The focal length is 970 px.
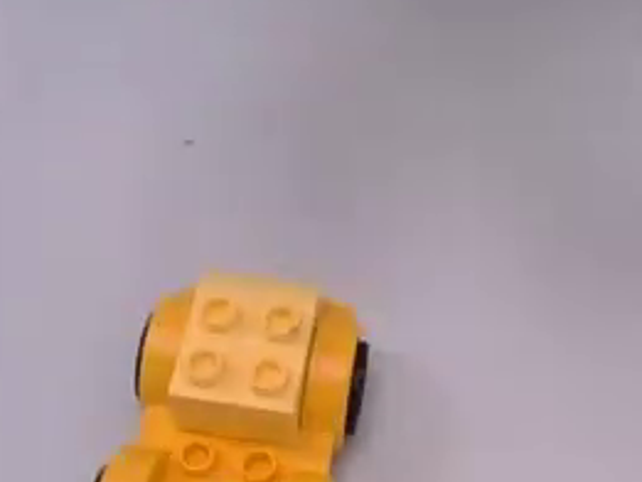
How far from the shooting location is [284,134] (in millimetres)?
344

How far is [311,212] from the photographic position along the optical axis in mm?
323

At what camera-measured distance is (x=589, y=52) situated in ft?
1.220

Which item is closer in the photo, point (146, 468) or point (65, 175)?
point (146, 468)

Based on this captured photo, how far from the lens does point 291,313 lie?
253 millimetres

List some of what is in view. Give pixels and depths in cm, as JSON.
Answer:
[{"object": "paler studded block", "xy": [239, 360], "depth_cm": 24.5}]

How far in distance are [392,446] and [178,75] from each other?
0.536ft

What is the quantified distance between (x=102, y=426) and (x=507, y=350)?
0.122 m

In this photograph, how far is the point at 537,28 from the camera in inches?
14.95

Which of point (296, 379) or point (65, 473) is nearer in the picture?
point (296, 379)

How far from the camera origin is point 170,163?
13.20 inches

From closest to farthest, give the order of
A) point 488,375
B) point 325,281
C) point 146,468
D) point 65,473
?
1. point 146,468
2. point 65,473
3. point 488,375
4. point 325,281

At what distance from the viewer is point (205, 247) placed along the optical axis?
1.031 ft

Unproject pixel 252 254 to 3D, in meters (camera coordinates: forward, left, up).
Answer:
(0.312, 0.022, -0.005)

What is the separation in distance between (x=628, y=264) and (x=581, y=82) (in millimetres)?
82

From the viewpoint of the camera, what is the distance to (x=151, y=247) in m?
0.314

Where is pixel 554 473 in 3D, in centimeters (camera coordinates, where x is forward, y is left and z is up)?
(26.6, -6.7, -6.6)

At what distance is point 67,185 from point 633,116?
0.654ft
